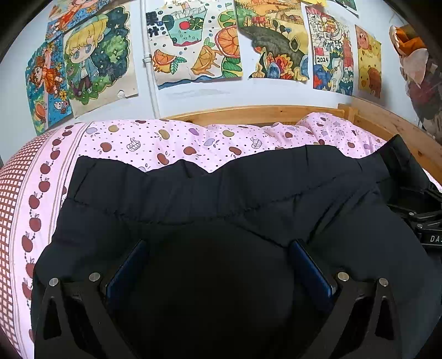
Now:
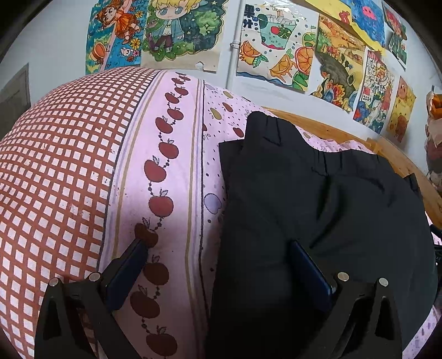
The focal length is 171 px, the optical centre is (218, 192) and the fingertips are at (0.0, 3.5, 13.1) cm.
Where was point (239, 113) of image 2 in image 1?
[118, 148]
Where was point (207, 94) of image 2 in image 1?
[83, 143]
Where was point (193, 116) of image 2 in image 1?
[57, 181]
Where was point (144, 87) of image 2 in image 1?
[28, 167]
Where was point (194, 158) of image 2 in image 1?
[51, 228]
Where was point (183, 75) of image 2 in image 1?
[69, 128]
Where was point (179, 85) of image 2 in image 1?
[55, 148]
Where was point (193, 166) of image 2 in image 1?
[50, 235]
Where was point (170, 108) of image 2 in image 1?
[41, 180]
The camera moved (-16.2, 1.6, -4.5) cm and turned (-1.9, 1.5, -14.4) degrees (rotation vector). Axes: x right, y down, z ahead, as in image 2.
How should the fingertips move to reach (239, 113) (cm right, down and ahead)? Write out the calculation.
Match in image 1: (118, 148)
Lens distortion: too large to triangulate
Depth ≈ 24.6 cm
Right of the camera ≈ 3.3 cm
Down from the camera ≈ -12.3 cm
Offset = (right, down, depth) - fingertips = (3.3, -12.3, 24.6) - (0.0, 3.5, 13.1) = (3.3, -15.8, 11.5) cm
Would the fingertips close on that exact spot? no
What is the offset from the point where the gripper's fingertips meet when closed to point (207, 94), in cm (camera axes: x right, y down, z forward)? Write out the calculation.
Match in image 1: (83, 143)
Lens distortion: too large to triangulate
Depth ≈ 22.1 cm
Right of the camera ≈ -1.5 cm
Down from the camera ≈ -14.3 cm
Offset = (right, down, depth) - fingertips = (-1.5, -14.3, 22.1) - (0.0, 3.5, 13.1) = (-1.5, -17.8, 9.0) cm
Would the fingertips close on that exact spot? no
